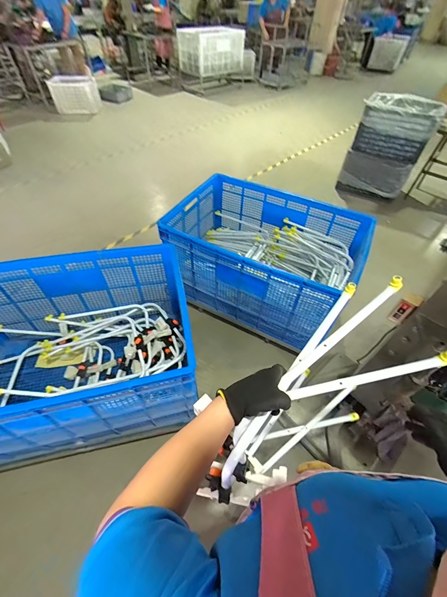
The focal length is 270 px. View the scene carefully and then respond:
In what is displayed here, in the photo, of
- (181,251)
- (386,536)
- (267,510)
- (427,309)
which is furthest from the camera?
(181,251)

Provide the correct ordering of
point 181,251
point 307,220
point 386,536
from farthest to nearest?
1. point 307,220
2. point 181,251
3. point 386,536

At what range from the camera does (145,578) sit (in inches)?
7.79

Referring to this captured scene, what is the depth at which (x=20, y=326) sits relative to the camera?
1.502 metres

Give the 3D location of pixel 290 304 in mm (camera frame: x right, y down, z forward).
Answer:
(363, 32, 1443)

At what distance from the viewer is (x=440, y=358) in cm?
52.3

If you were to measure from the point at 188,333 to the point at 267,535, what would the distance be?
82.7cm

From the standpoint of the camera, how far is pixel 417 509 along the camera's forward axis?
21.9 cm

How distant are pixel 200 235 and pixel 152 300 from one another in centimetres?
74.9

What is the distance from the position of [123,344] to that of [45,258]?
23.76 inches

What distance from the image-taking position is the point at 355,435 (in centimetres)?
131.4

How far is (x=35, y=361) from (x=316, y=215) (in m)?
1.963

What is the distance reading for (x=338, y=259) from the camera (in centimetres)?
181.7

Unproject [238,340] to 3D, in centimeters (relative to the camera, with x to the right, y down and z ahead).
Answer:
(9.9, 28.5, 179.8)

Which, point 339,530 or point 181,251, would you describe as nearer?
point 339,530

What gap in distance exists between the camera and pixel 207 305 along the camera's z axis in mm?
1848

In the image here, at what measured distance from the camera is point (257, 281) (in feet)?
4.659

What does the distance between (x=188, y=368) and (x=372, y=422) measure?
3.040 feet

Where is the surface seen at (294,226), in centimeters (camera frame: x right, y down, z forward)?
(52.0, -53.0, 196.4)

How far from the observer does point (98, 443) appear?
1230mm

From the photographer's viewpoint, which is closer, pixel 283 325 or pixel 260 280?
pixel 260 280

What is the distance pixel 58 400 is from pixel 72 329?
0.769m
